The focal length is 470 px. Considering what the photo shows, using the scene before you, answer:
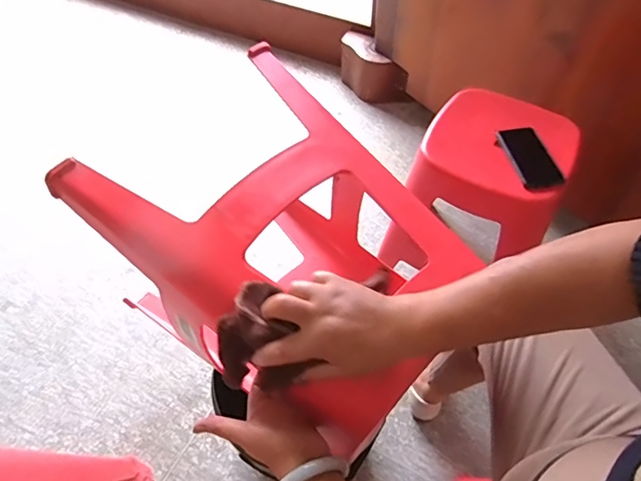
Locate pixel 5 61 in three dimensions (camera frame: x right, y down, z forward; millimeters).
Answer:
(-1276, -725, 1911)

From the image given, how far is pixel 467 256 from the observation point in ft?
1.975

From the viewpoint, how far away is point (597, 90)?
4.792 feet

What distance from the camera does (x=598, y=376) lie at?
0.574m

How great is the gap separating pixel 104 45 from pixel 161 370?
1605 millimetres

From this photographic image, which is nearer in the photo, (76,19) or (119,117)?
(119,117)

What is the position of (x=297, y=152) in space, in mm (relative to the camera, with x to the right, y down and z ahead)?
(-31, -115, 621)

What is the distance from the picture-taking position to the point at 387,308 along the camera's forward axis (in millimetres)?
452

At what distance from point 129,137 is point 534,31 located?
1.400 metres

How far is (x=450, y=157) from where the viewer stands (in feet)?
3.006

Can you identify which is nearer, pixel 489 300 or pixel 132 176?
pixel 489 300

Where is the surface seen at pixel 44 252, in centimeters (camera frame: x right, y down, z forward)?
(-80.5, 3.5, 137.9)

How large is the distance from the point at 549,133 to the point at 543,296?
25.50 inches

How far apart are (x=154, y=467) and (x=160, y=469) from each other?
0.043 ft

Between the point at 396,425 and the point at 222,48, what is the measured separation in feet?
5.458

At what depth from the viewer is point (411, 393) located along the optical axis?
1059 mm

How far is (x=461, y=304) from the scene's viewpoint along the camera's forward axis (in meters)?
0.431

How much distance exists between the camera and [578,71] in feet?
4.724

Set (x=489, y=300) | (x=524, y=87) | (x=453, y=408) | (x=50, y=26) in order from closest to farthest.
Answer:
(x=489, y=300), (x=453, y=408), (x=524, y=87), (x=50, y=26)

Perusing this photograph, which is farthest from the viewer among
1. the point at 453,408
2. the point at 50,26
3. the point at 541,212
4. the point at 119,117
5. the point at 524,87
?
the point at 50,26

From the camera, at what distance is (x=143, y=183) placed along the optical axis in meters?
1.534

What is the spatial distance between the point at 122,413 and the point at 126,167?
868 mm

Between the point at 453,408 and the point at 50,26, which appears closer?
the point at 453,408
